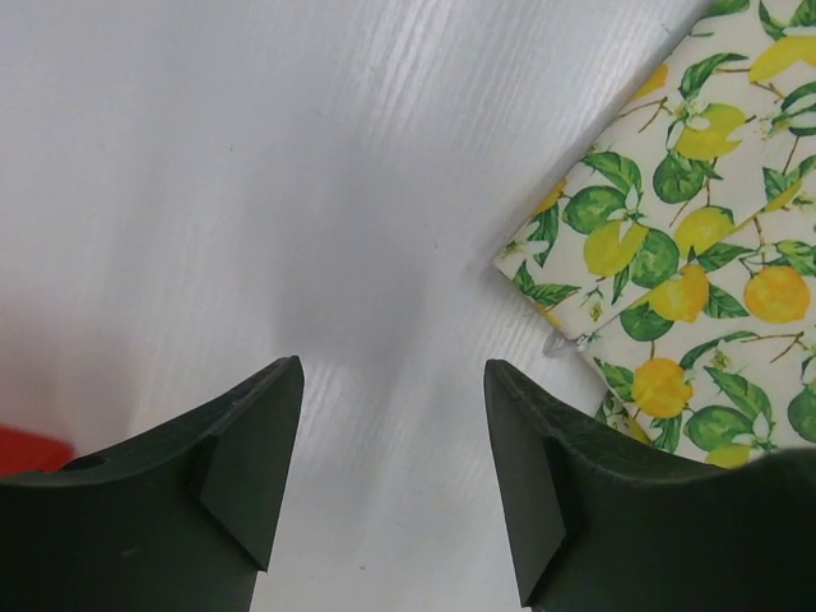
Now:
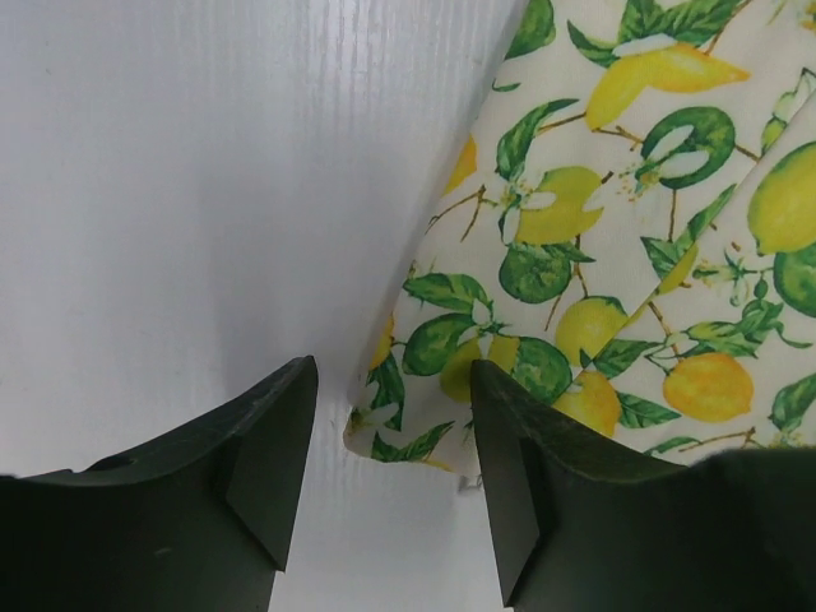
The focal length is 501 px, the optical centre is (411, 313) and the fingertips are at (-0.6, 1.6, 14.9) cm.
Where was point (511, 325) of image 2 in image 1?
[647, 217]
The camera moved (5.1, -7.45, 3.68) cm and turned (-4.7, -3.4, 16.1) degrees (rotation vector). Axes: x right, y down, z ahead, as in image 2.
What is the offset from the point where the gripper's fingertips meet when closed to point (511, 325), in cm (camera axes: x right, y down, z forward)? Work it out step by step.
In image 1: (647, 217)
Lens distortion: small
With the camera's turn undone = (647, 217) rotated by (4.7, 3.4, -16.1) degrees = (646, 101)
Parallax in y = 101 - 325 = -224 px
Pixels from centre = 101 - 313 = -212 px
Depth = (focal length * move down - pixels from centre * move ahead) / parallax = (501 * (-7.45) - (-212) * 3.68) / (-224) = (-3732.45 - (-780.16)) / (-224) = -2952.29 / (-224) = 13.2 cm
Right of the camera = (x - centre x) * depth / focal length = (511 - 411) * 13.2 / 501 = 2.6 cm
Down from the camera = (y - centre y) * depth / focal length = (325 - 313) * 13.2 / 501 = 0.3 cm
From the fingertips = (right, down, depth) - fingertips = (2.6, 0.3, 13.2) - (-0.6, 1.6, 14.9) = (3.2, -1.3, -1.7) cm
Between the fingers? no
